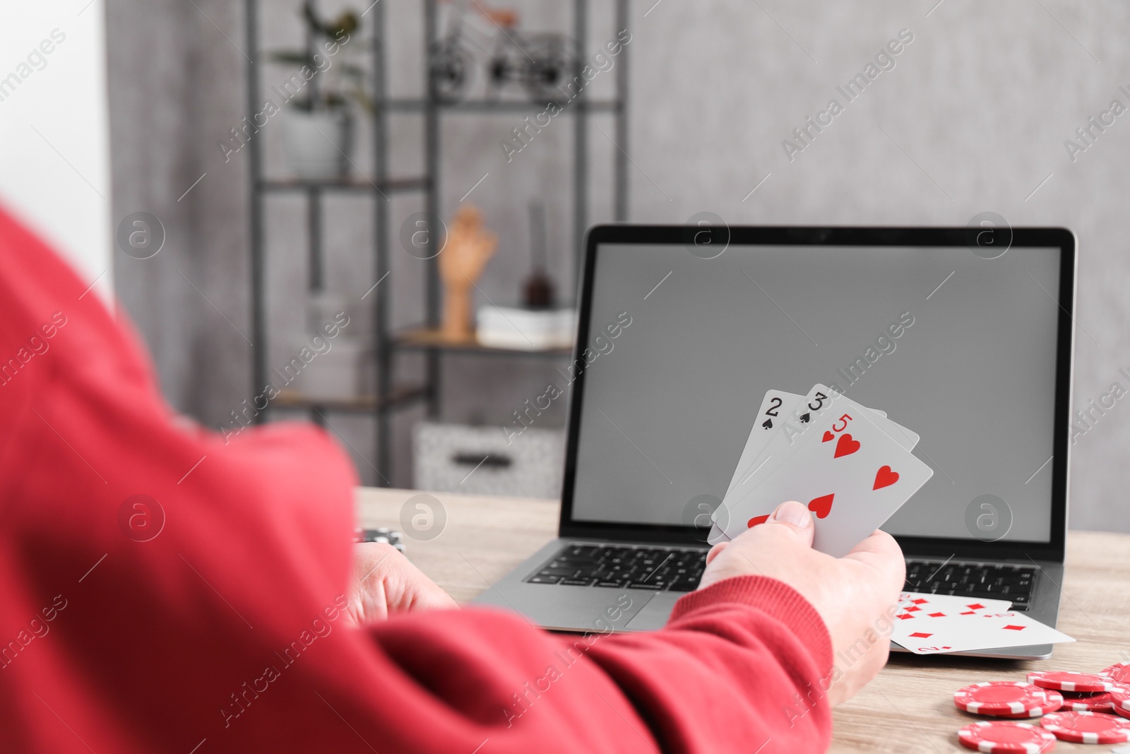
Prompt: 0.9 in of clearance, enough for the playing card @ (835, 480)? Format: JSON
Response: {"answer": false}

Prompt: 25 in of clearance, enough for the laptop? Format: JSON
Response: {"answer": true}

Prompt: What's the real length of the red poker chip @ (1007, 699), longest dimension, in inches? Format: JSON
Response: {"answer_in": 1.7}

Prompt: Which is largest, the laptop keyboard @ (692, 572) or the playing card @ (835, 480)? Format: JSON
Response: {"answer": "laptop keyboard"}

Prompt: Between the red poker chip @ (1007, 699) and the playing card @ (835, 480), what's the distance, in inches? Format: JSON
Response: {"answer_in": 4.4}

